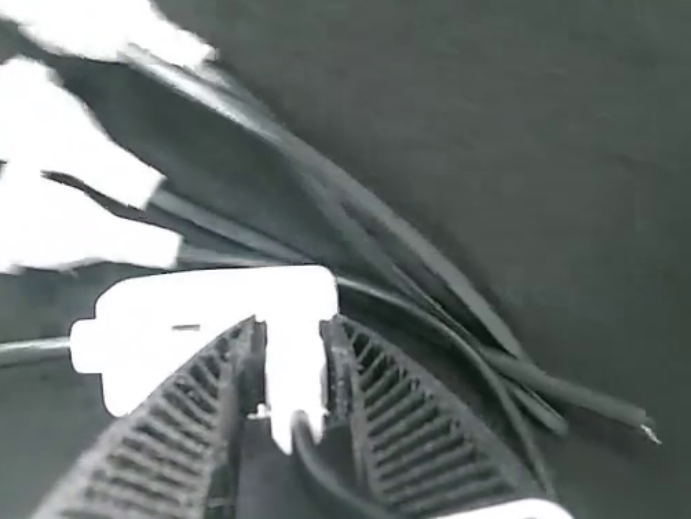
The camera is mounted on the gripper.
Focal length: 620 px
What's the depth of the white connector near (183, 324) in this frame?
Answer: 5.0 in
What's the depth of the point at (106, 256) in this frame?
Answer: 5.5 in
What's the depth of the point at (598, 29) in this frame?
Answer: 6.5 in
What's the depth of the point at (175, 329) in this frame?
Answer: 5.0 in
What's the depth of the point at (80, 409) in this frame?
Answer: 5.7 in
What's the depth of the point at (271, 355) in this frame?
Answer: 4.8 in
